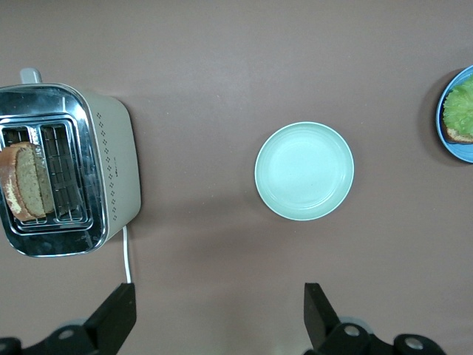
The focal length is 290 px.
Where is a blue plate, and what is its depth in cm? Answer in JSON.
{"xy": [304, 168], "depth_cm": 58.7}
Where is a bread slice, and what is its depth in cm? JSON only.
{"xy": [24, 174], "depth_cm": 37.1}
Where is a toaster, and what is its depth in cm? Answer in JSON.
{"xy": [79, 131], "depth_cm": 39.3}
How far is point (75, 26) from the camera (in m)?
0.536
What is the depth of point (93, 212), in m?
0.416
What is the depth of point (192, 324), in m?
0.649
